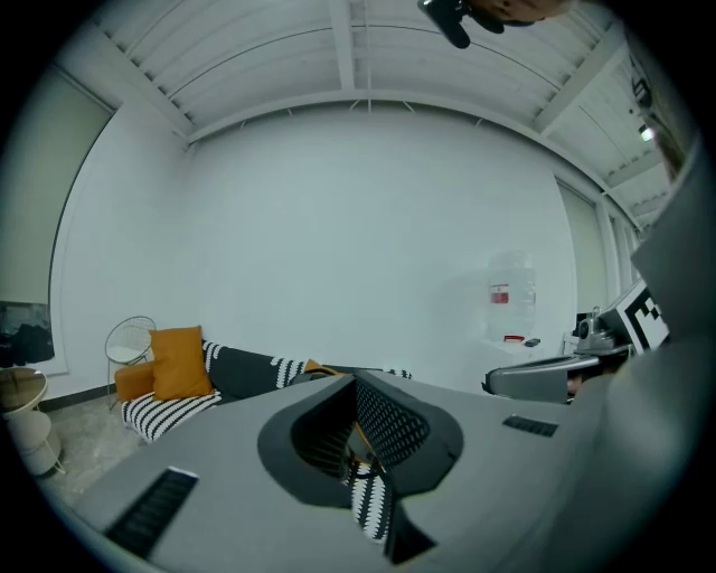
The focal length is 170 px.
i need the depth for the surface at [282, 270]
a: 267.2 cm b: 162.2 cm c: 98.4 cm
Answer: c
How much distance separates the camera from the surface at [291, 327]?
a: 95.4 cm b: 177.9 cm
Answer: a
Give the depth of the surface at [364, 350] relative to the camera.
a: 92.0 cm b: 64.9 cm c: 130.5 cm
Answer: a
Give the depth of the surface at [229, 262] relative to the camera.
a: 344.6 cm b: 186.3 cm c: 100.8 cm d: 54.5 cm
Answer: c
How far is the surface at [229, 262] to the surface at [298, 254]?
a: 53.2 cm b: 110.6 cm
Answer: a
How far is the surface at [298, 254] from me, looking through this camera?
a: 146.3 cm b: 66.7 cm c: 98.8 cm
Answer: c
